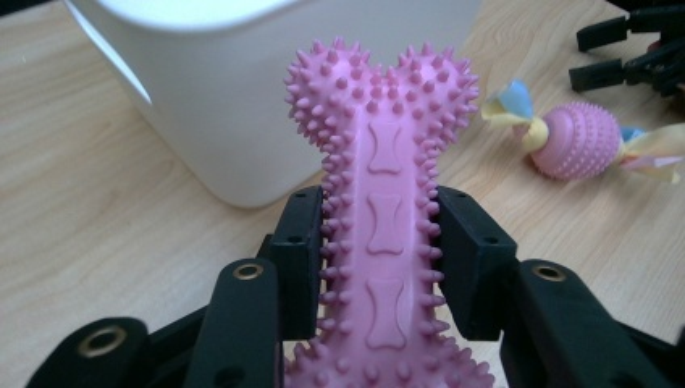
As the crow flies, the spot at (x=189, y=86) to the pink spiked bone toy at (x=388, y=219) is 10 centimeters.
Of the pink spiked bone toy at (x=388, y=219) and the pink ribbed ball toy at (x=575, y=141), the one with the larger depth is the pink ribbed ball toy.
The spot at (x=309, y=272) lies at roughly 7 centimeters from the camera.
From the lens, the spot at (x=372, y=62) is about 19 centimeters away.
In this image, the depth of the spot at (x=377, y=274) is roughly 7 centimeters.
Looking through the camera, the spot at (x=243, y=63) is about 13 centimeters away.
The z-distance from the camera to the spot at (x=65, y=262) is 22 centimeters.
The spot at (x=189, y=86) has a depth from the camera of 13 centimeters.
